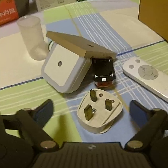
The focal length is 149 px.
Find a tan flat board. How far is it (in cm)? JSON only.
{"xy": [79, 46], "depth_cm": 20.0}
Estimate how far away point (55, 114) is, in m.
0.183
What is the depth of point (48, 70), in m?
0.211
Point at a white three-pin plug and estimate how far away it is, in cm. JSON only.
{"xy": [99, 113], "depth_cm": 16.2}
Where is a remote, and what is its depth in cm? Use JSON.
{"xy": [153, 81], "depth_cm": 20.0}
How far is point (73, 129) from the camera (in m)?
0.167
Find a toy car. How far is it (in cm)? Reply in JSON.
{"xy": [103, 73], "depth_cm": 20.6}
